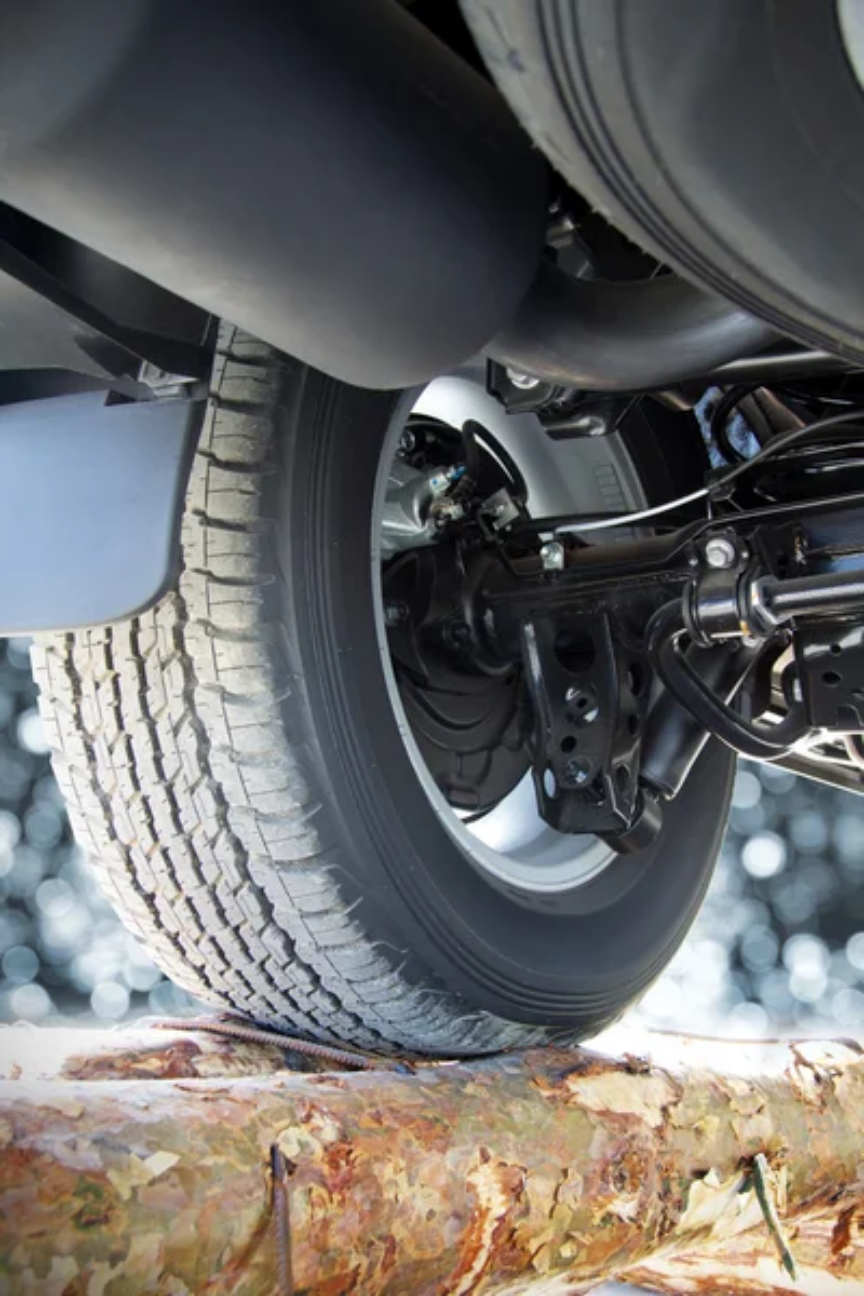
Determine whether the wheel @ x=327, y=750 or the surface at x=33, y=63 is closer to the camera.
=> The surface at x=33, y=63.
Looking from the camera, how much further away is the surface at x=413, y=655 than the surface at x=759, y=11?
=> 0.71 metres.
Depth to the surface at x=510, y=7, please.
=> 1.07 metres.
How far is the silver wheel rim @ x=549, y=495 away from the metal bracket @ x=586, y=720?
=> 0.30 metres.
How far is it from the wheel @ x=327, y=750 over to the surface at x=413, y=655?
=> 0.26 metres.
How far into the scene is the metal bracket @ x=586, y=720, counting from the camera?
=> 1.79 metres.
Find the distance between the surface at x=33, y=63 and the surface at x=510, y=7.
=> 0.27 metres.
